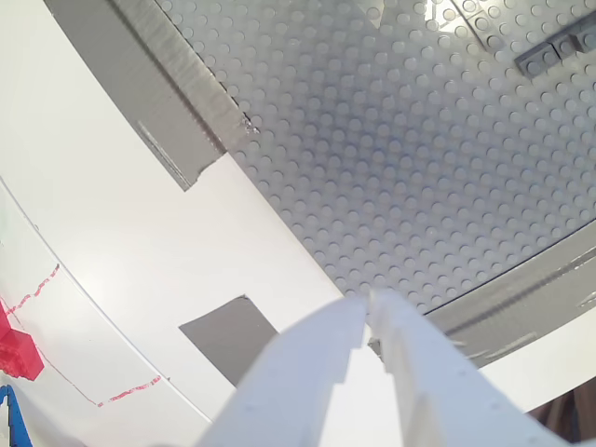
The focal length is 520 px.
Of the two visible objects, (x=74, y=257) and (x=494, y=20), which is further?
(x=74, y=257)

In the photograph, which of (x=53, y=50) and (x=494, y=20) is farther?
(x=53, y=50)

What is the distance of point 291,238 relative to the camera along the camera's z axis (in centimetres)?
23.0

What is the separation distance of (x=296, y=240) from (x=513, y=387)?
147mm

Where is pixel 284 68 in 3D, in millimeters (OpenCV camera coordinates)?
(-17, -53, 195)

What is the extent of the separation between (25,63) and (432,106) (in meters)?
0.21

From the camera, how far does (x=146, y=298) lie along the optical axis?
25.9cm

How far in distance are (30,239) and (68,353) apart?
90mm

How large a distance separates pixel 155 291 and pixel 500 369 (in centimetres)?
18.8

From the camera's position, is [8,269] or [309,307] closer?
[309,307]

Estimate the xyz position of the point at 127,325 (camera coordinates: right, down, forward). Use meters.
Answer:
(-0.117, 0.071, 0.271)

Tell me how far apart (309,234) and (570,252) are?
0.397 ft

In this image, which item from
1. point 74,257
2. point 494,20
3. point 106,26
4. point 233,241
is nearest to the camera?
point 494,20

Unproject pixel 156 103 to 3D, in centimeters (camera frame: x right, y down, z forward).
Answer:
(-7.5, -4.4, 21.1)

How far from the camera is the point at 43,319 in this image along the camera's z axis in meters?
0.29

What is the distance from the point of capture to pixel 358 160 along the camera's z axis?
0.21 m

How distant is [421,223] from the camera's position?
0.21 m

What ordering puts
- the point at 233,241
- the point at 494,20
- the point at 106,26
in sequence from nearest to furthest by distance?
1. the point at 494,20
2. the point at 106,26
3. the point at 233,241

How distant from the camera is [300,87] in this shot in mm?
197

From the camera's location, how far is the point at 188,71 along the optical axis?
0.660ft

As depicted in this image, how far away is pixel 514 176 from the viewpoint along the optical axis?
0.20m

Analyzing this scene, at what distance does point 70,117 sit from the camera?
0.726ft
